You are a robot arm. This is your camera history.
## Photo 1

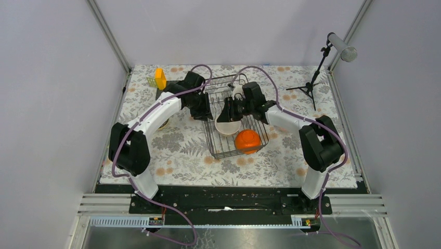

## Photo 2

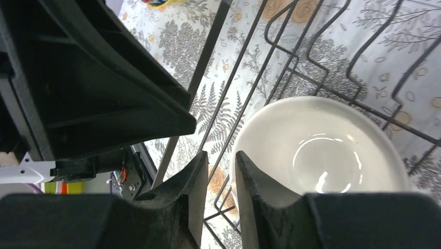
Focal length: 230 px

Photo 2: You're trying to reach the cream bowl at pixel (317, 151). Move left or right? right
